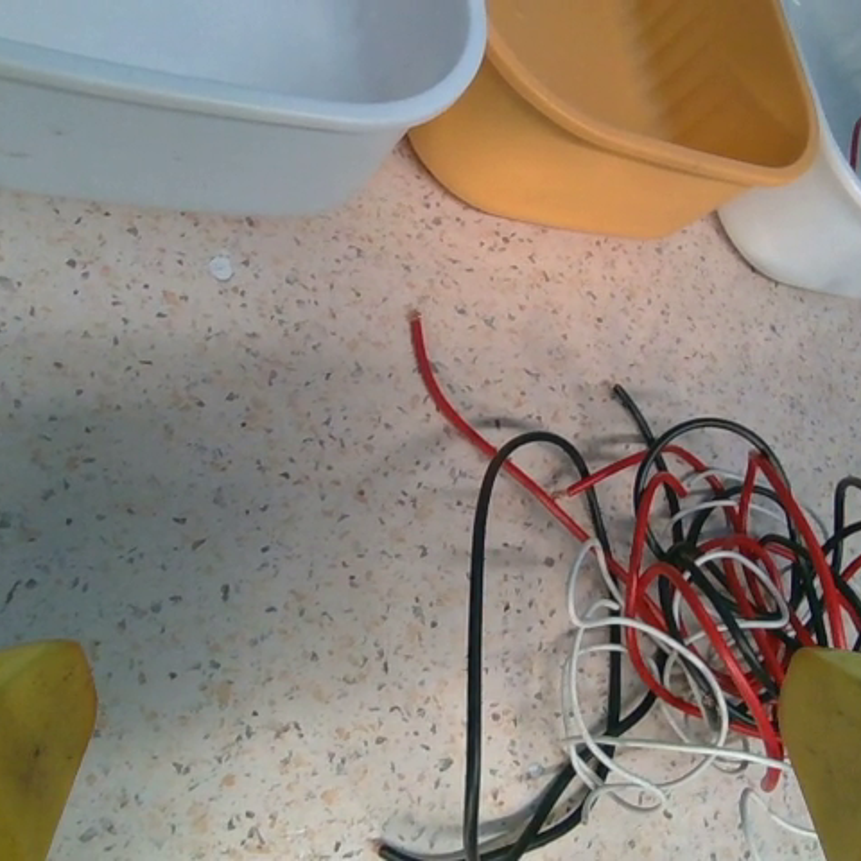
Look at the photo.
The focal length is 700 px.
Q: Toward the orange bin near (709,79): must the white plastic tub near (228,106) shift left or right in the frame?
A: Right.
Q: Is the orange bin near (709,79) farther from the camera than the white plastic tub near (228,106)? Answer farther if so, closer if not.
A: Farther.
